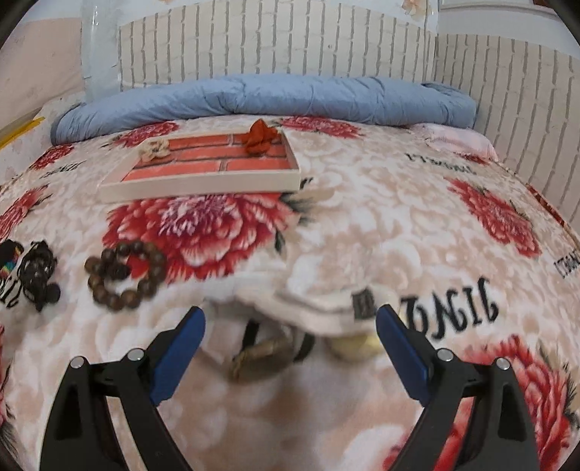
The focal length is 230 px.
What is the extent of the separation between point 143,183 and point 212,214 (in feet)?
0.422

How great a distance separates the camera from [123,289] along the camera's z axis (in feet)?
0.602

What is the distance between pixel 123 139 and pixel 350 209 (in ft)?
2.499

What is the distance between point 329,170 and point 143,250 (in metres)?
0.321

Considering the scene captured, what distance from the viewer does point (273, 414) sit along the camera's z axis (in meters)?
0.117

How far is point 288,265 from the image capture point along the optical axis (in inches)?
9.08

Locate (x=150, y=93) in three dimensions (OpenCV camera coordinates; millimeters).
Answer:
(-565, -582, 690)

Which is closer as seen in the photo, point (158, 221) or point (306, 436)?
point (306, 436)

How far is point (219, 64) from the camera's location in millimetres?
929

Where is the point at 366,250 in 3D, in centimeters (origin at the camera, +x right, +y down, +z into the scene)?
(8.4, 1.6, 24.8)

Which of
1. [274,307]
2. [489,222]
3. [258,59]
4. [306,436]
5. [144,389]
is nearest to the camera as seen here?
[144,389]

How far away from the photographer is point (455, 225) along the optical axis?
298mm

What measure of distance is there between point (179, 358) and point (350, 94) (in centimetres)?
90.4

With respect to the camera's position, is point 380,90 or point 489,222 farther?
point 380,90

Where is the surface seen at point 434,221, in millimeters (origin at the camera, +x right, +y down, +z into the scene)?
(214, -22, 298)

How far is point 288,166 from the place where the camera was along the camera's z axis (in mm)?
406

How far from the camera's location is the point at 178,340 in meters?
0.081

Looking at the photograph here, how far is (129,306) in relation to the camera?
0.163 metres

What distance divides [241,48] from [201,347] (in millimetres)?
1285

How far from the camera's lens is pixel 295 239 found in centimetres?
26.1

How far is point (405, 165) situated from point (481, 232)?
0.237 meters

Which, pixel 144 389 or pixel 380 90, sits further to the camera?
pixel 380 90

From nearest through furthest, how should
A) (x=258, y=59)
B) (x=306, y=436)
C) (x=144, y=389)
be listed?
1. (x=144, y=389)
2. (x=306, y=436)
3. (x=258, y=59)
